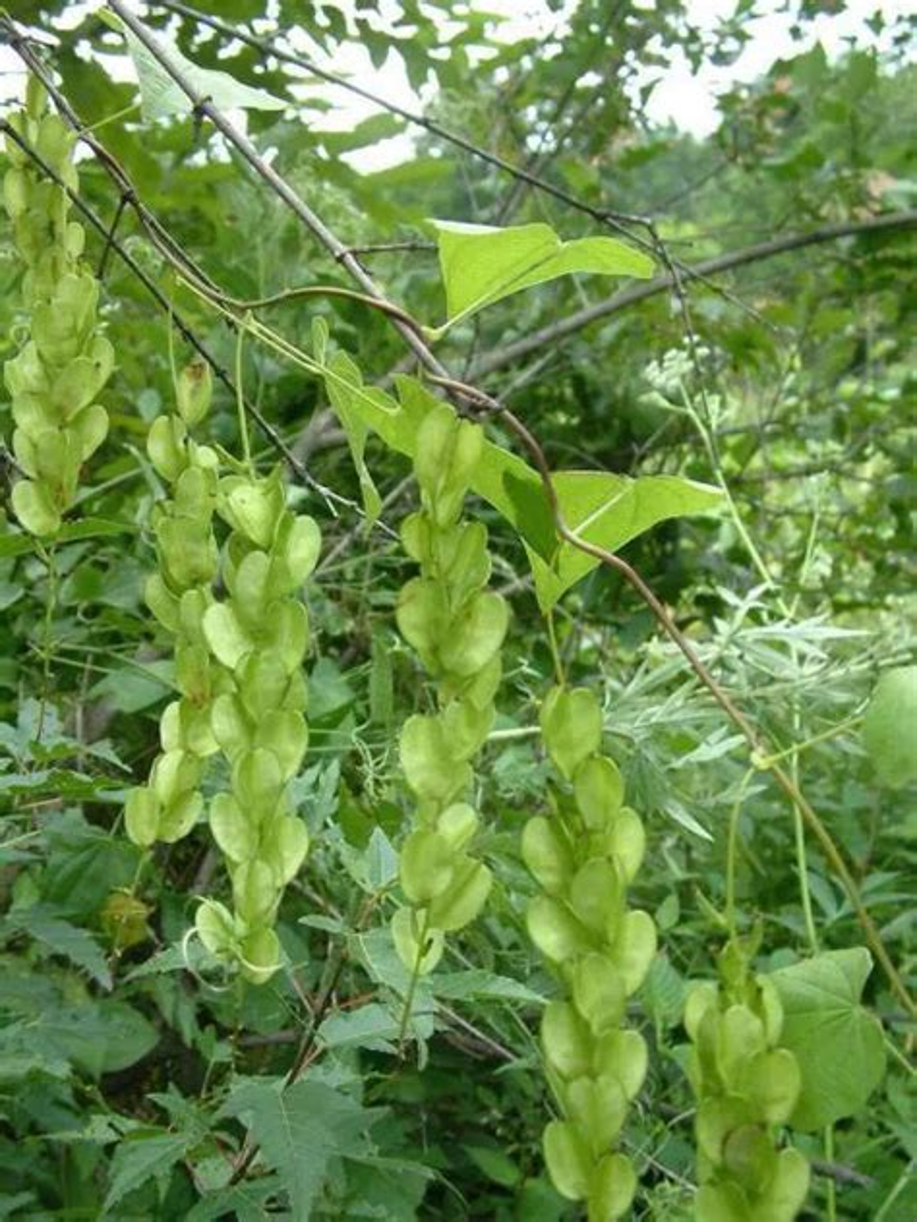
How far apart are the spot at 49,407 and the pointed green leaf at 521,261 in real space, point to point? (in cm)
14.2 cm
So how far away from us is the spot at 478,669 in this picture? (in cm)
55.1 cm
I want to know how far the spot at 47,258 is from the spot at 260,528. (in cm)
13.8 cm
Need to know the nearer one: the spot at 47,258 or the spot at 260,528.
the spot at 260,528
How far off is the pointed green leaf at 521,261 from whoever took this picture? (in cm)
59.9 cm
Has the spot at 49,407 got more than 100 cm of space between it and the camera?
no
